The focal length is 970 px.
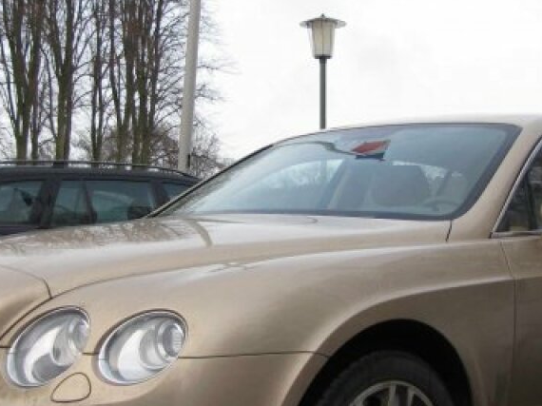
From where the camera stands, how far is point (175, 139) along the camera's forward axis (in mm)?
36401

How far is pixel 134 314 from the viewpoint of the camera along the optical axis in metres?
2.47

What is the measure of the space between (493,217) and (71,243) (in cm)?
142

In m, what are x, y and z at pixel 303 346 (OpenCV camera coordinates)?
(0.09, 0.38, 2.52)

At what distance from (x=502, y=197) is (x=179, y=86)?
108 ft

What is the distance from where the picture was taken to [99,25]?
3505cm

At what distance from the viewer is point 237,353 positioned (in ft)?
7.92

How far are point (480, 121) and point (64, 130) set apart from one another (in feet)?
101

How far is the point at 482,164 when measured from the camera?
11.6ft

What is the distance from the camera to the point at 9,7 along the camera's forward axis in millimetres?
32378

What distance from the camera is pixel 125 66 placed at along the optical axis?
116 ft

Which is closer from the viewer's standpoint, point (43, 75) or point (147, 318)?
point (147, 318)

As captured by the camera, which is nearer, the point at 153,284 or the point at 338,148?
the point at 153,284

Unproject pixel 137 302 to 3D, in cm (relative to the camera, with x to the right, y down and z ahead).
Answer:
(-35, 26, 250)

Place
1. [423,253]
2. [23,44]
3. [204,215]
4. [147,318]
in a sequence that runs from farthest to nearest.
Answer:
[23,44], [204,215], [423,253], [147,318]

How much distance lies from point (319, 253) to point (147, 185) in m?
5.69

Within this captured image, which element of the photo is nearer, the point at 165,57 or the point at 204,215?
the point at 204,215

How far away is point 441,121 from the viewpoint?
13.1ft

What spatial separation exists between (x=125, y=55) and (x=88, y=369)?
33813mm

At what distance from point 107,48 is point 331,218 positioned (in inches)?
1294

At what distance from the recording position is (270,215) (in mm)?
3593

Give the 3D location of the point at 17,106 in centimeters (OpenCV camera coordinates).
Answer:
(-855, -322, 3281)

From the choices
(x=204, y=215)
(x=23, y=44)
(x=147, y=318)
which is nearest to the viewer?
(x=147, y=318)
